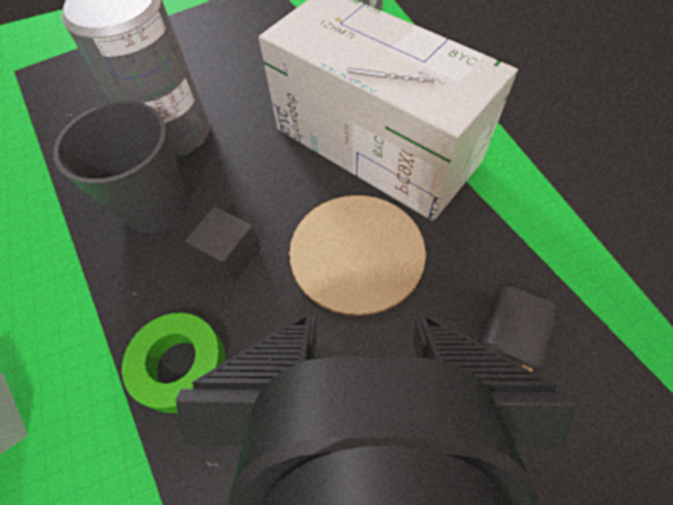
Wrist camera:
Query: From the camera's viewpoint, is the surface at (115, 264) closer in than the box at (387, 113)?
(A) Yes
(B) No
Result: B
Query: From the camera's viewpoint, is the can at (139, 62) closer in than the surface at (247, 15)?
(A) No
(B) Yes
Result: B
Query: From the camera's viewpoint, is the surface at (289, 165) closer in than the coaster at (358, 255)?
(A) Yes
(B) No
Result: B
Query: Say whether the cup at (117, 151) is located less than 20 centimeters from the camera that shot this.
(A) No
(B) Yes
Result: A
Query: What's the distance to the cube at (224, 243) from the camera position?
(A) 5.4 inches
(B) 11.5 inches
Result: B
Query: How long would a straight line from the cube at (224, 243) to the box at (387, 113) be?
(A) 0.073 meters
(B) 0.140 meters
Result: B
